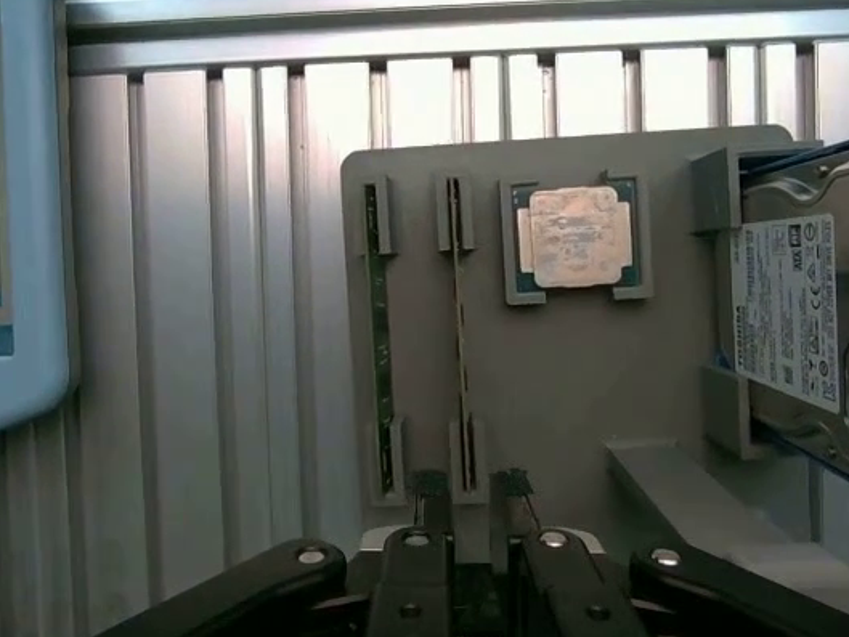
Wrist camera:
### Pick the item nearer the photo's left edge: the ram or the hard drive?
The ram

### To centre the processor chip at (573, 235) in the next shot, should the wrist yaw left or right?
Right

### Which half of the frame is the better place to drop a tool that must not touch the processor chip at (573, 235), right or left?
Left

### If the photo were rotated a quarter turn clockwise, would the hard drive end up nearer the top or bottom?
Bottom

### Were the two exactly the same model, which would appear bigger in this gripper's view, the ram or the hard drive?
The hard drive

